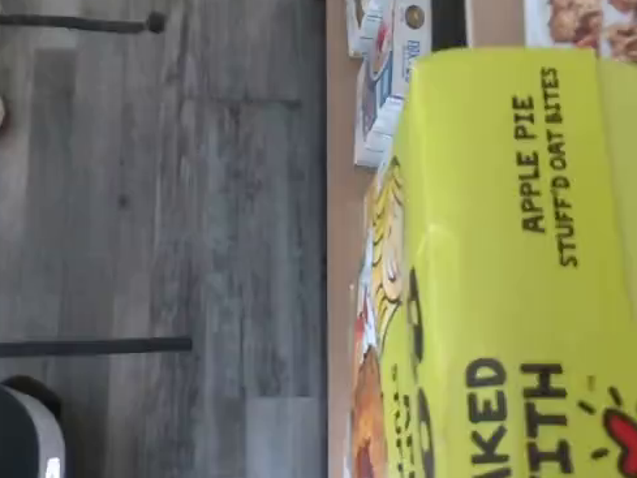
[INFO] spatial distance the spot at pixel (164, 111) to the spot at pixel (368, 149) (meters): 0.32
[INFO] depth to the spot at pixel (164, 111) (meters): 1.13
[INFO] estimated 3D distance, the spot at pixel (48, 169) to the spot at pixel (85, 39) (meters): 0.20
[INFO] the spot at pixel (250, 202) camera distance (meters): 1.10
